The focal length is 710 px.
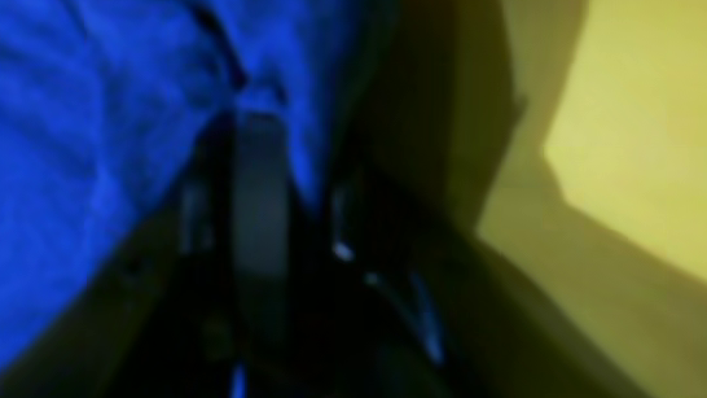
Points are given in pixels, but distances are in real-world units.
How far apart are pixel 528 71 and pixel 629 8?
18 mm

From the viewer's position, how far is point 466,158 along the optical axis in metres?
0.124

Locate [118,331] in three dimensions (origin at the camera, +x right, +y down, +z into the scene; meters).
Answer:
(-0.025, 0.014, 0.074)

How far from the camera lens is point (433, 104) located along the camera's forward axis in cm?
12.5

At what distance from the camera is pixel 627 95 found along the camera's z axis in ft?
0.347

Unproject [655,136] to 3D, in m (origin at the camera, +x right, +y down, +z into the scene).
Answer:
(0.044, -0.009, 0.104)

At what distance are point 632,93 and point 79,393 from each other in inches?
3.33

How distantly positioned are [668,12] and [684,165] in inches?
0.85

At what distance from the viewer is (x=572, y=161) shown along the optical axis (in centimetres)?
11.3

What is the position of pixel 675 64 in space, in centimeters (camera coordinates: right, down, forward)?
(4.5, -1.9, 10.1)

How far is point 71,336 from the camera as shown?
0.073 meters

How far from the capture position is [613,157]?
0.358 ft

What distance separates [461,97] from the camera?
0.405 feet

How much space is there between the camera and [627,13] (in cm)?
10.4

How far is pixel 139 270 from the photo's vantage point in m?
0.085
